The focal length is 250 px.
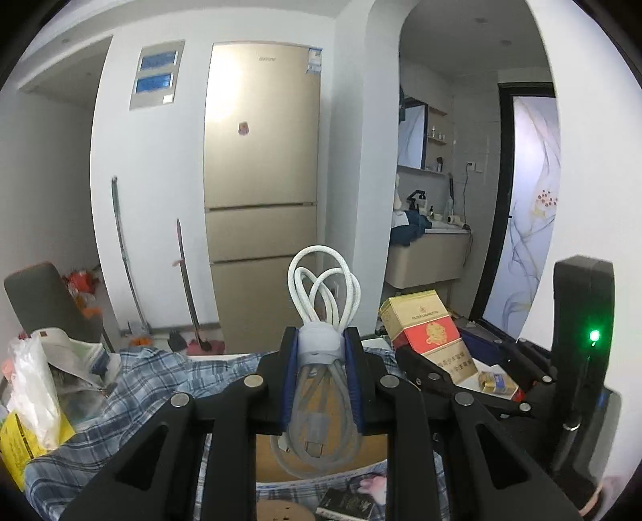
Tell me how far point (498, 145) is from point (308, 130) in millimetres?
1582

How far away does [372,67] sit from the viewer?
1004 mm

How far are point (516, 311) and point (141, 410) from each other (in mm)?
2231

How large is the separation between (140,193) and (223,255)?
2.721ft

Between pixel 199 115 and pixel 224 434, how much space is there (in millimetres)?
1661

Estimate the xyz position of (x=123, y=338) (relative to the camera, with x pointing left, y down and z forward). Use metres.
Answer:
(1.522, 0.528, 1.395)

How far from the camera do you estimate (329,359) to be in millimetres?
104

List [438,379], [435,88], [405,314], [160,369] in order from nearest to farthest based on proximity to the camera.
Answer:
[438,379]
[405,314]
[160,369]
[435,88]

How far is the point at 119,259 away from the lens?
1.276m

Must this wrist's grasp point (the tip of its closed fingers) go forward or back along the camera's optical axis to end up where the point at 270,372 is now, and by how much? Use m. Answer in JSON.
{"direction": "back", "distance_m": 0.048}

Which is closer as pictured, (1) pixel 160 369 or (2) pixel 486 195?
(1) pixel 160 369

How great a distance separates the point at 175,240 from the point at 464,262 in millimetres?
2137

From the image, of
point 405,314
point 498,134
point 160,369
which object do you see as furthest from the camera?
point 498,134

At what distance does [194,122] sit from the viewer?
1.167 metres

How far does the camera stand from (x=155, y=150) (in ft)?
3.745

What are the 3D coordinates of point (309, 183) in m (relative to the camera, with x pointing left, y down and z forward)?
(0.055, -0.401, 1.086)

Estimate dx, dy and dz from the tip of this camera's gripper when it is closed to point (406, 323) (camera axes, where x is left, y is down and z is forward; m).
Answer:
(-0.066, 0.006, 0.047)

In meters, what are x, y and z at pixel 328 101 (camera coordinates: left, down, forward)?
(-0.048, -1.168, 1.420)

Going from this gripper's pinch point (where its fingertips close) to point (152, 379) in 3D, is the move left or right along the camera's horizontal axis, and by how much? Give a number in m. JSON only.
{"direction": "left", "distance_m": 0.320}

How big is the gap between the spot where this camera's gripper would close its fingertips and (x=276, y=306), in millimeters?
1161

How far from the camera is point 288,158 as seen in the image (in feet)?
3.314

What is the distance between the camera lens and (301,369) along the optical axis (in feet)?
0.342

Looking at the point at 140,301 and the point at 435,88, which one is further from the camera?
the point at 435,88

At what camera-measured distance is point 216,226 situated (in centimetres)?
101.4

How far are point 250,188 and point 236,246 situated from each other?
0.271m

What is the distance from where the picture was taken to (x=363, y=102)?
3.541 feet
